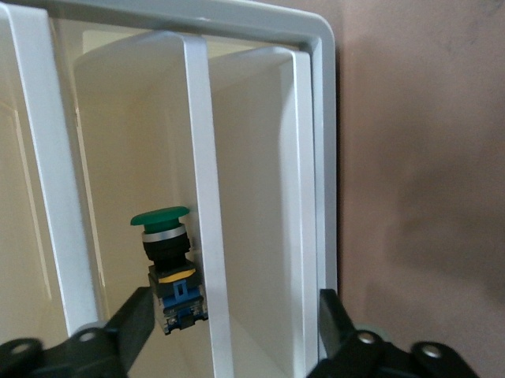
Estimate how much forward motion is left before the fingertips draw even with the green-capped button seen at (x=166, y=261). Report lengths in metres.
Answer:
0.038
